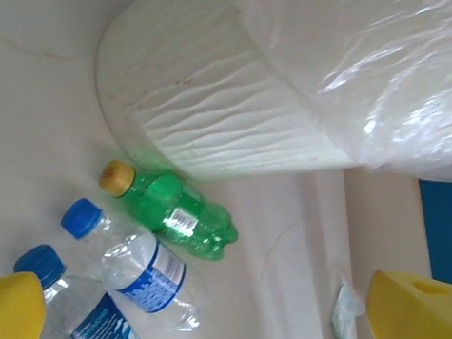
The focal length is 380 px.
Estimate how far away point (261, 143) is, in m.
0.286
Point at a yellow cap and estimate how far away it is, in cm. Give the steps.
Position in the image: (116, 178)
Endpoints: (109, 192), (124, 162)
Span in the image = √((124 - 109)² + (192 - 162)²) = 34 px
Real span ≈ 2.9 cm
Depth = focal length · real span / span in the image = 380 · 2.9 / 34 = 32.4 cm
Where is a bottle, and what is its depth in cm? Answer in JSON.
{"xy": [88, 338], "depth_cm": 26.3}
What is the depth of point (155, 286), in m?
0.317
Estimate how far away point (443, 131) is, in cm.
20.9
